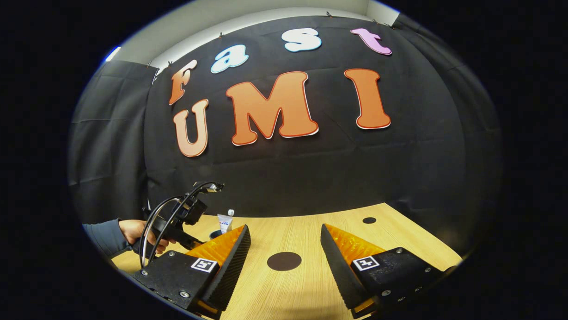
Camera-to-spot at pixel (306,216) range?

roughly 602 millimeters

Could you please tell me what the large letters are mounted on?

The large letters are on a black curtain or cloth backdrop behind the table.

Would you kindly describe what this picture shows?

A fisheye view shows two gripper jaws with orange and black parts over a wooden table, a hand holding a black device at the left, and colourful letters spelling "Fast UMI" on a dark backdrop.

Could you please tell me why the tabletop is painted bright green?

It isn't green; it's a light wood colour.

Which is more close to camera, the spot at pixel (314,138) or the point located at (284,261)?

the point located at (284,261)

